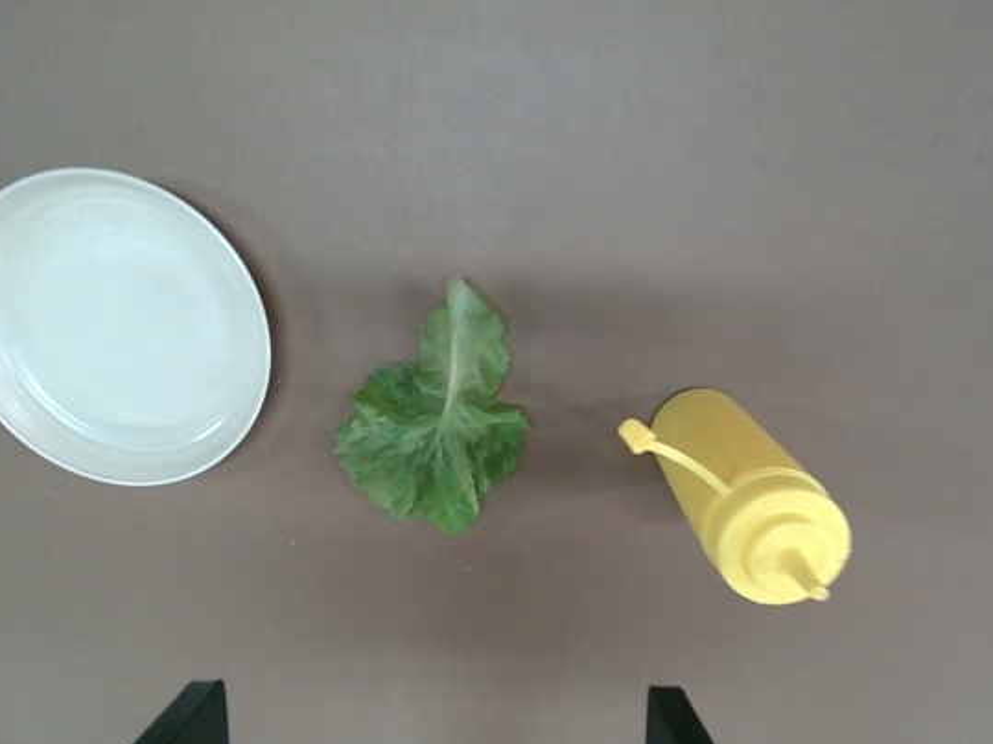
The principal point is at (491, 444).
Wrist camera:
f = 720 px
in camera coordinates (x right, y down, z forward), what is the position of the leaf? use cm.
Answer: (-4.2, -0.1, 46.9)
